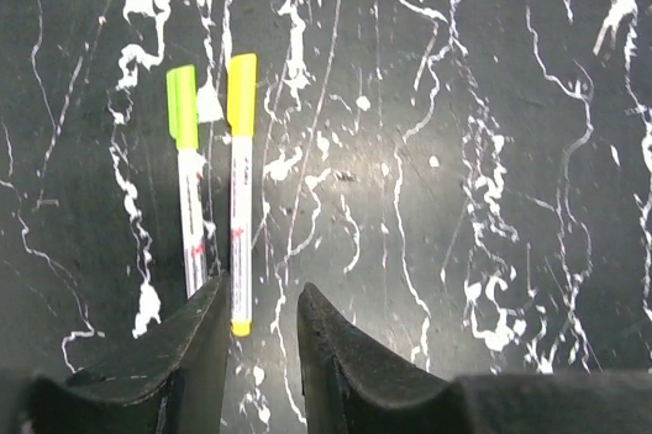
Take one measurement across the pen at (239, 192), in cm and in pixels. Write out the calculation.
Physical size ≈ 14.0 cm
Edges: (237, 335), (242, 54)
Size in the image = sqrt((242 - 237)^2 + (335 - 54)^2) = 281 px
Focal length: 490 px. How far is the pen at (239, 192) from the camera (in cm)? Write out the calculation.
Depth = focal length * physical size / size in the image = 490 * 14.0 / 281 = 24.4 cm
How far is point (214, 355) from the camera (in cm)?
11.0
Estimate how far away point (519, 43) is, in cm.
25.4
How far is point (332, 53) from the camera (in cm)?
24.9
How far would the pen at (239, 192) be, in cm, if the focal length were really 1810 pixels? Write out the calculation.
Depth = focal length * physical size / size in the image = 1810 * 14.0 / 281 = 90.2 cm
